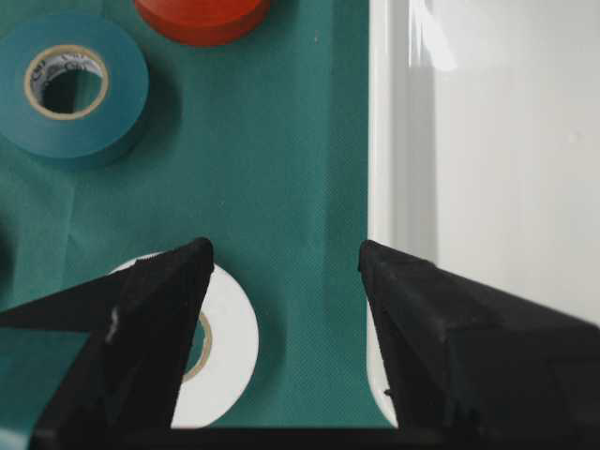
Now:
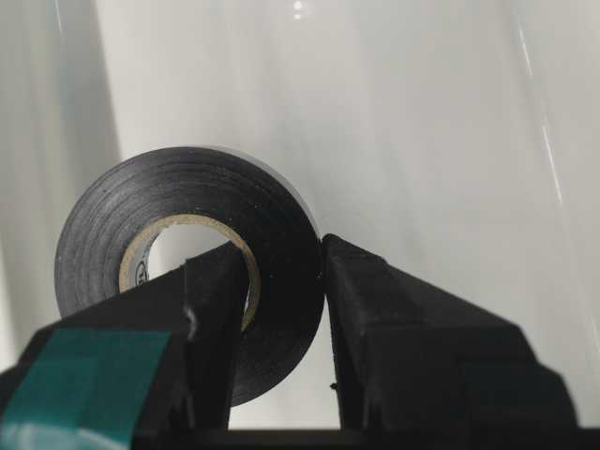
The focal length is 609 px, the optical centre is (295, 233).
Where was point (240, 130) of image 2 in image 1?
[513, 42]
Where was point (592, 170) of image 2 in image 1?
out of view
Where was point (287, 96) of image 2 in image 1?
[548, 27]
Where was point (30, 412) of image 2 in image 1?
on the gripper
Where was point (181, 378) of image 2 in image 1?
on the gripper
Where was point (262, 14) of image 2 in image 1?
out of view
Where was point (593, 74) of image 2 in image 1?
out of view
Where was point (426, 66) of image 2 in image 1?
out of view
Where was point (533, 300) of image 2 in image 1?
out of view
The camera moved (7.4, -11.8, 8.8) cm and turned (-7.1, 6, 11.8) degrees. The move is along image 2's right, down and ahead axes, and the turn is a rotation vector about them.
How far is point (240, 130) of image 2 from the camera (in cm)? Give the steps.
Match in image 1: (513, 42)
Lens distortion: small
With the camera's turn undone = (513, 42) rotated by (7.1, -6, -11.8) degrees = (401, -73)
Shift in y = -73 - 130 = -203 px
Pixels from centre = -73 - 233 = -306 px
Depth = (focal length * move down - pixels from centre * move ahead) / shift = (609 * (-11.8) - (-306) * 8.8) / (-203) = (-7186.2 - (-2692.8)) / (-203) = -4493.4 / (-203) = 22.1 cm
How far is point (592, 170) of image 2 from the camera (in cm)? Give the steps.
Match in image 1: out of view, so can't triangulate
Depth: about 22.6 cm
